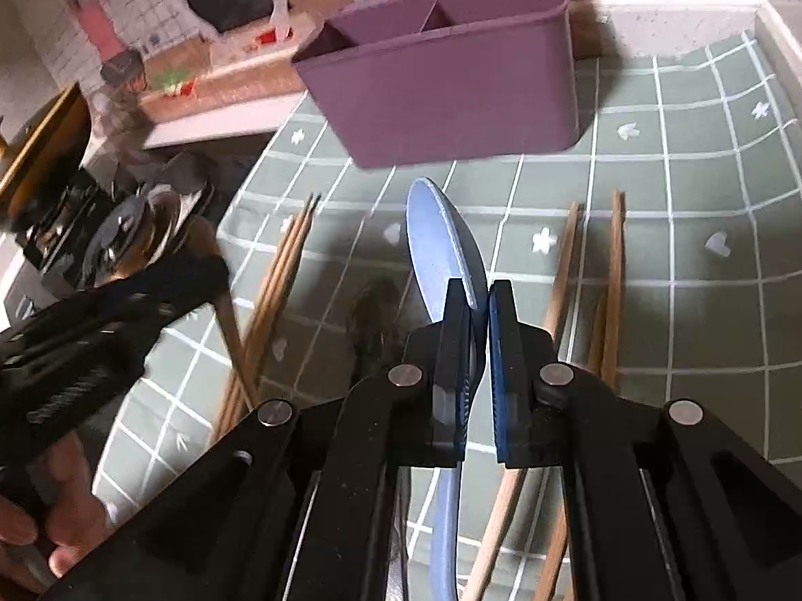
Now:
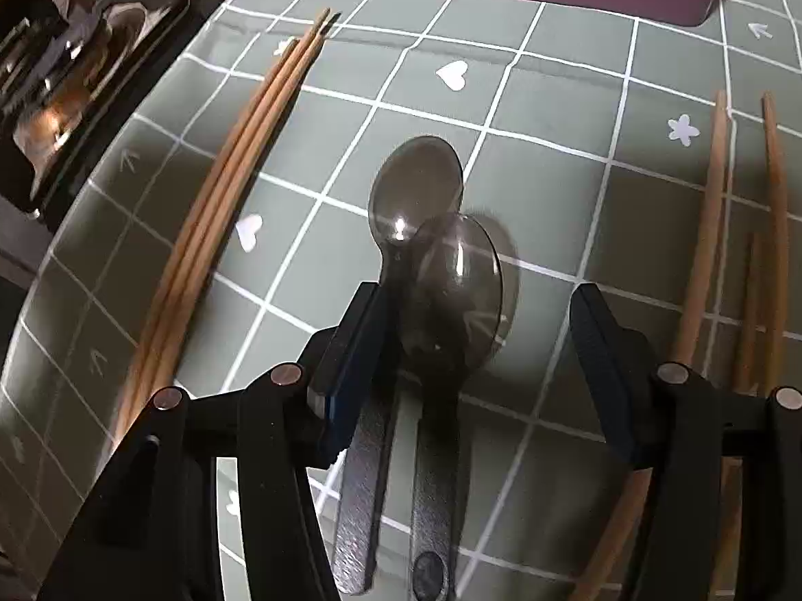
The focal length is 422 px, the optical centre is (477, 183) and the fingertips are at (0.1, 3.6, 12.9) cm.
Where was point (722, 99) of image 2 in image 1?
[575, 207]
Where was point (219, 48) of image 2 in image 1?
[242, 226]
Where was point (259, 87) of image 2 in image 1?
[274, 255]
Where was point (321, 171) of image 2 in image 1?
[319, 308]
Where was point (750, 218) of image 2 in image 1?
[597, 294]
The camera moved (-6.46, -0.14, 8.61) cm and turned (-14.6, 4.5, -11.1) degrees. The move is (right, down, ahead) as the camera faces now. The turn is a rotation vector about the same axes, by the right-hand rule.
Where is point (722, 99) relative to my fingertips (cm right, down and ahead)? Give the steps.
Match in image 1: (575, 207)
Lens distortion: too large to triangulate
Estimated depth ≈ 16.4 cm
Right of the camera ≈ 11.0 cm
Down from the camera ≈ -3.8 cm
Offset = (right, down, depth) - fingertips = (11.0, -3.8, 16.4) - (0.1, 3.6, 12.9) = (10.9, -7.4, 3.5) cm
Is that point where the fingertips would close? no
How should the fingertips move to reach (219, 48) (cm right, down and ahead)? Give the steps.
Match in image 1: (242, 226)
Lens distortion: too large to triangulate
Estimated depth ≈ 20.8 cm
Right of the camera ≈ -15.4 cm
Down from the camera ≈ -8.0 cm
Offset = (right, down, depth) - fingertips = (-15.4, -8.0, 20.8) - (0.1, 3.6, 12.9) = (-15.5, -11.6, 7.9) cm
Is that point where the fingertips would close? no
